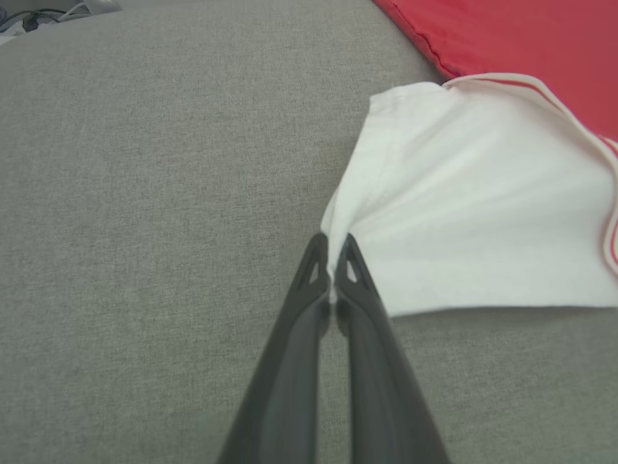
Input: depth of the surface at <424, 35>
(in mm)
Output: 242 mm
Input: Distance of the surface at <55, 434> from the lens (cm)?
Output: 14.9 cm
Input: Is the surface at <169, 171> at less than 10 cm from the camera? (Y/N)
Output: N
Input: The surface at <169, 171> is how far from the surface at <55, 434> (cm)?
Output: 14.7 cm
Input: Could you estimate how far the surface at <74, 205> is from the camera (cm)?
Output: 19.3 cm
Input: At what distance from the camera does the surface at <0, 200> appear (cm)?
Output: 19.8 cm
